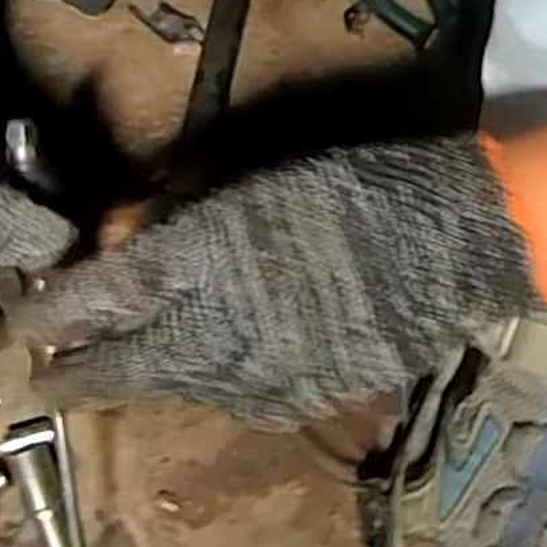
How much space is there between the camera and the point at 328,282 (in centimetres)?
23.7

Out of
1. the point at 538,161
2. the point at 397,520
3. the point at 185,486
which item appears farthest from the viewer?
the point at 185,486

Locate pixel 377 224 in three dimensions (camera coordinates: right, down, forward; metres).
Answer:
(0.033, -0.016, 0.238)

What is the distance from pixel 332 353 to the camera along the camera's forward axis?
0.799 feet

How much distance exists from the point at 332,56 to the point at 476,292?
326 millimetres

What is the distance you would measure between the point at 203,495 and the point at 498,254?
0.807ft

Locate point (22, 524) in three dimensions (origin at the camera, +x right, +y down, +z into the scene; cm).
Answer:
(-13.3, 13.2, 41.6)

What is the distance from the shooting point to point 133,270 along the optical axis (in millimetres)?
234

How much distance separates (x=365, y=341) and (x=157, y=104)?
1.005 ft

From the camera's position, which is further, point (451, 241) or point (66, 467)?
point (66, 467)

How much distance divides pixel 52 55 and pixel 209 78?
0.120 meters

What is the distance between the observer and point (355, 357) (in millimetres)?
247

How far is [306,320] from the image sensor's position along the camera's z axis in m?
0.238

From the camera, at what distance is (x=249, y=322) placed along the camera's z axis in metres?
0.235

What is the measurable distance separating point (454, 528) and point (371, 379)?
13.9 centimetres

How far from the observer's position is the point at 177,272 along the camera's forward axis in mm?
234

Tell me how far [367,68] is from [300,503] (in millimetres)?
293

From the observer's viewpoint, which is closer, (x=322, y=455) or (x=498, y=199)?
(x=498, y=199)

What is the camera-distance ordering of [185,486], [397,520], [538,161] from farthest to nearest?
[185,486], [397,520], [538,161]

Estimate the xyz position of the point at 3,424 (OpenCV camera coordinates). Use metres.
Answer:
(-0.151, 0.083, 0.432)

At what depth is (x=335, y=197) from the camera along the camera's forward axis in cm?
24.1

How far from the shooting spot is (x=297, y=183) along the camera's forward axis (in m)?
0.241
